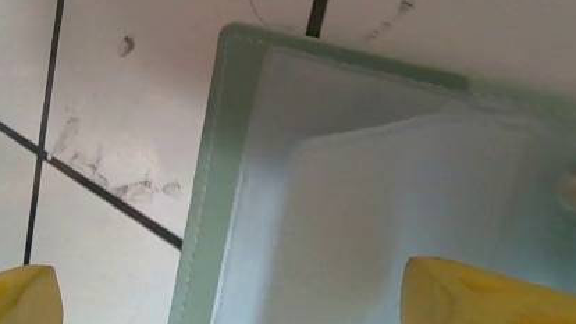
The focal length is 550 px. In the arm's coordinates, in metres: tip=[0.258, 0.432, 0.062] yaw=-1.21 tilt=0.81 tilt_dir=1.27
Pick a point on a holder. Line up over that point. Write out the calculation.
Holder: at (398, 207)
Going straight down, the gripper lands at: (352, 233)
Error right in the picture ≈ 0.010 m
Error up in the picture ≈ 0.008 m
Picture right, in the arm's axes = (cos(yaw), sin(yaw)) = (cos(-1.21), sin(-1.21)) = (0.353, -0.936)
Picture up, in the arm's axes = (-sin(yaw), cos(yaw)) = (0.936, 0.353)
Move = error right × picture right + error up × picture up = 0.010 × (0.353, -0.936) + 0.008 × (0.936, 0.353) = (0.011, -0.007) m
Goal = tip + move = (0.258, 0.432) + (0.011, -0.007) = (0.269, 0.425) m
Distance to move = √(0.011² + (-0.007)²) = 0.013 m
Lined up already (within 0.02 m)? 0.013 < 0.02, so yes
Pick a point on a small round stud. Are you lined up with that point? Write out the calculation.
Small round stud: at (572, 192)
Going straight down, the gripper lands at: (352, 233)
Error right in the picture ≈ 0.044 m
Error up in the picture ≈ 0.014 m
Picture right, in the arm's axes = (cos(yaw), sin(yaw)) = (cos(-1.21), sin(-1.21)) = (0.353, -0.936)
Picture up, in the arm's axes = (-sin(yaw), cos(yaw)) = (0.936, 0.353)
Move = error right × picture right + error up × picture up = 0.044 × (0.353, -0.936) + 0.014 × (0.936, 0.353) = (0.029, -0.036) m
Goal = tip + move = (0.258, 0.432) + (0.029, -0.036) = (0.287, 0.396) m
Distance to move = √(0.029² + (-0.036)²) = 0.046 m
Lined up (within 0.02 m)? 0.046 ≥ 0.02, so no
